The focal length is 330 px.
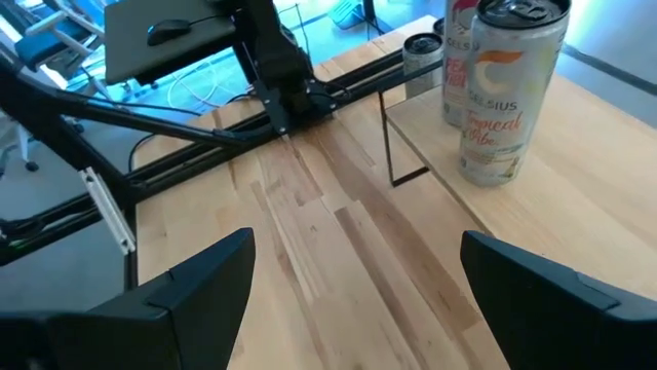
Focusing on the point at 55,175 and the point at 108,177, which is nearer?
the point at 108,177

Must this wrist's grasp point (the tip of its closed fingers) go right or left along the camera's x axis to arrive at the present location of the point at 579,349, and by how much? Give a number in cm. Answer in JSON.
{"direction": "right", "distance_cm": 3.6}

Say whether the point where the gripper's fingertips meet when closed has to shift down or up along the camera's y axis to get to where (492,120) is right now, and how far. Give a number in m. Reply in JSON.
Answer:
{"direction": "up", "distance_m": 0.069}

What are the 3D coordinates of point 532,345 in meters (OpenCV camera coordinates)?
(0.045, 0.037, 0.075)

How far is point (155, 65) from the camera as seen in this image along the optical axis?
0.86m

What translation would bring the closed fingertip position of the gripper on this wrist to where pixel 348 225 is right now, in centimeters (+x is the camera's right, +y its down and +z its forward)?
(0.9, 4.2, 38.5)

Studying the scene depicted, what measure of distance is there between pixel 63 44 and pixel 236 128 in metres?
2.42

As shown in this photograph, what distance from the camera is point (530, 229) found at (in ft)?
0.91

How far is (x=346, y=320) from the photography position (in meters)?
0.41

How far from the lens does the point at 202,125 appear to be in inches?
28.85

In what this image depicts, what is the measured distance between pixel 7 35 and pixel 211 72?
1.42 meters

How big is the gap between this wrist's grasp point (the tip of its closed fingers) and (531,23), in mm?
186

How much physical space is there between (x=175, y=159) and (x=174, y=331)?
0.66 m

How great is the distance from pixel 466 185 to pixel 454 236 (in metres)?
0.15

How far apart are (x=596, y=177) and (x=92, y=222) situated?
750mm

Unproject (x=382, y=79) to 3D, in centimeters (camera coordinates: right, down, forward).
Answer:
(9.7, -21.4, 67.9)

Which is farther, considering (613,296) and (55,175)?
(55,175)

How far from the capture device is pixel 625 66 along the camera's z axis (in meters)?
1.76

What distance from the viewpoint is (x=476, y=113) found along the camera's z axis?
26.6 centimetres

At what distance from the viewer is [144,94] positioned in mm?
2686

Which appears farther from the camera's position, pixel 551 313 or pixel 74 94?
pixel 74 94

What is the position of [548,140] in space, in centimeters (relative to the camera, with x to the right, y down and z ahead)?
(21.4, -4.4, 33.2)

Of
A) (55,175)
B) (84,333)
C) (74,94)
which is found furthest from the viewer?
(55,175)

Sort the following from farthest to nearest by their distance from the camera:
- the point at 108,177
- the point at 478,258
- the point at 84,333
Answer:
the point at 108,177 > the point at 478,258 > the point at 84,333

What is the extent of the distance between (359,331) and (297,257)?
13.7 cm

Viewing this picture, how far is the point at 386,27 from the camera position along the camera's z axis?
2.54 metres

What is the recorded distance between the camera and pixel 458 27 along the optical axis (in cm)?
28.6
